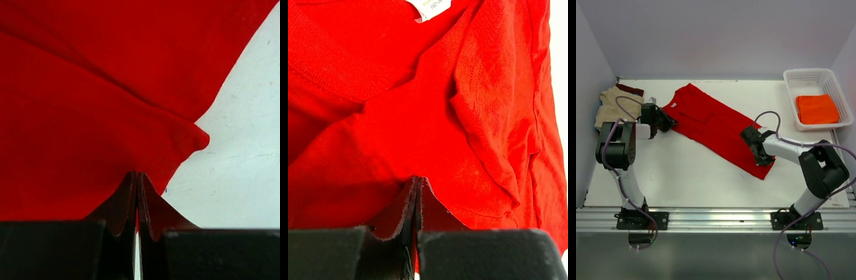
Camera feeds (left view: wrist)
Is it pixel (122, 157) or pixel (102, 70) that's farther from the camera?
pixel (122, 157)
Depth of the cloth seen at (44, 105) from the viewer, in inches? Leave out the unit.
5.0
Tell me whether pixel (105, 22) is closer to the camera than pixel (127, 163).
Yes.
How far does pixel (122, 132) lie from the point of view of this shot, in inches? Leave out the unit.
5.7
Distance of pixel (139, 157) from the lens, in inches? Leave out the unit.
6.2
From the cloth seen at (44, 105), how far is pixel (102, 70), in inches? Leave out the unit.
1.3
